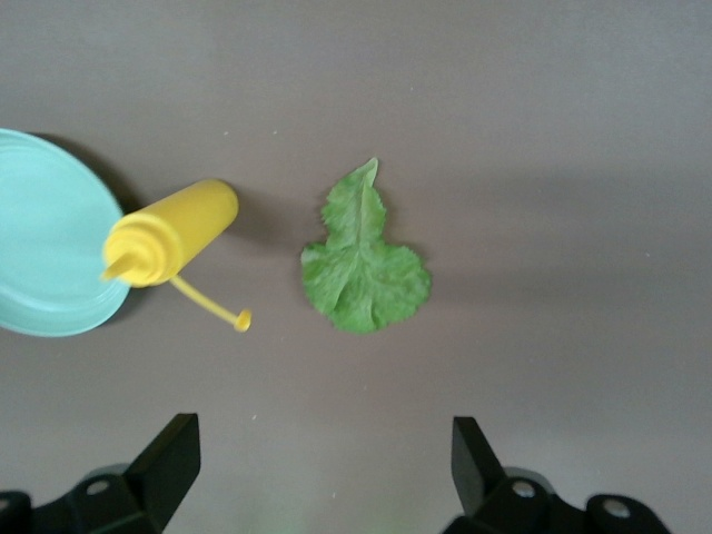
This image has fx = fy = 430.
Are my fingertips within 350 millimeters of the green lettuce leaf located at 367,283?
yes
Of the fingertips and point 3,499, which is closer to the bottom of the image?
Point 3,499 is nearer the bottom of the image than the fingertips.
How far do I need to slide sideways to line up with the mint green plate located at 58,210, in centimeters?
Probably 26.8 centimeters left.
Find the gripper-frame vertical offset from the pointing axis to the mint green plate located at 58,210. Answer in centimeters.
Move 8.6 centimeters up.
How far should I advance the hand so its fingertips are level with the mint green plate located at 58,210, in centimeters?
24.9 centimeters from the fingertips.
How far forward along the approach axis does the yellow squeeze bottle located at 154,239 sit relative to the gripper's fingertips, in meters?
Around 0.105 meters forward.
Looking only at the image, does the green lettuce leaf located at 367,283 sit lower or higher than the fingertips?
In the image, the green lettuce leaf located at 367,283 appears higher than the fingertips.
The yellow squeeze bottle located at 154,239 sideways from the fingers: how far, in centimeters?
About 11.2 centimeters left, I think.
